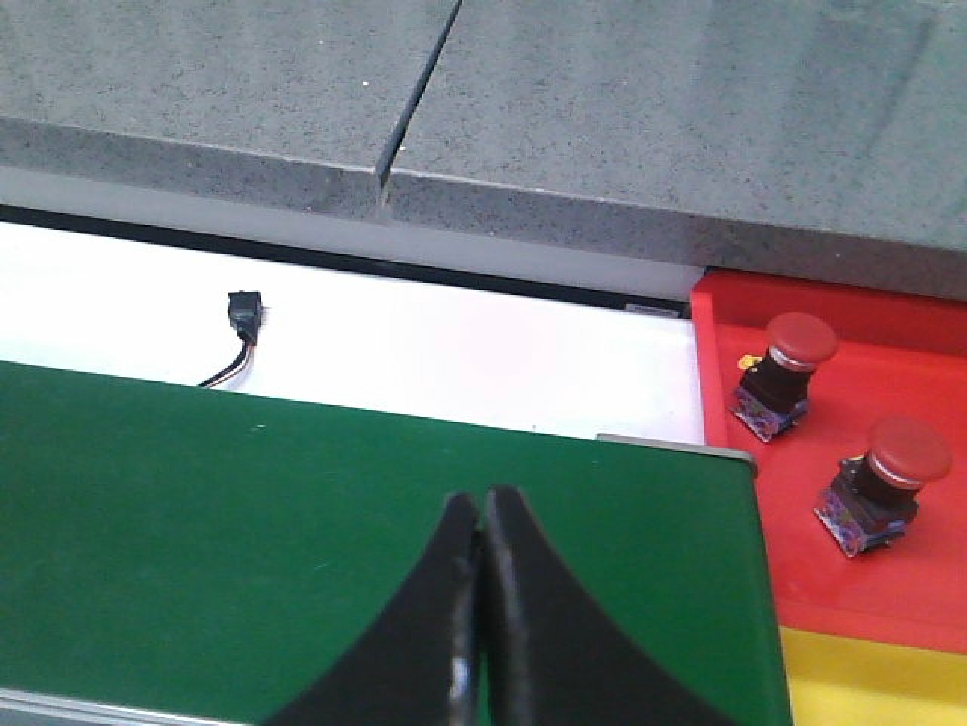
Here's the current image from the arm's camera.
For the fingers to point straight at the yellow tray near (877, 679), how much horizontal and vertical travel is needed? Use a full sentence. The sideways and vertical offset from the gripper's axis to the yellow tray near (877, 679) is 7.2 in to the right and 7.8 in down.
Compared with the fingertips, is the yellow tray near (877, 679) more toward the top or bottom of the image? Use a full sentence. The yellow tray near (877, 679) is closer to the bottom edge than the fingertips.
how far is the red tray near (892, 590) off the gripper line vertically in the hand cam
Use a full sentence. Aligning the fingers with the red tray near (892, 590), as seen in the wrist camera, takes a vertical move of 7.2 in down.
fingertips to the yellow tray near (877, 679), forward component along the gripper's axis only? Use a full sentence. To be level with the yellow tray near (877, 679), the gripper must still advance 7.0 in.
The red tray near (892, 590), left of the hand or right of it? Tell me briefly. The red tray near (892, 590) lies to the gripper's right.
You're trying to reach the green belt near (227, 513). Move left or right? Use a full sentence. The side of the gripper that the green belt near (227, 513) is on is the left.
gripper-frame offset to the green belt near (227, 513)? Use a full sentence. Go 4.4 in to the left, 4.3 in down and 7.0 in forward.
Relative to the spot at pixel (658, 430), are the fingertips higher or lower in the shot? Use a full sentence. In the shot, the fingertips appear lower than the spot at pixel (658, 430).
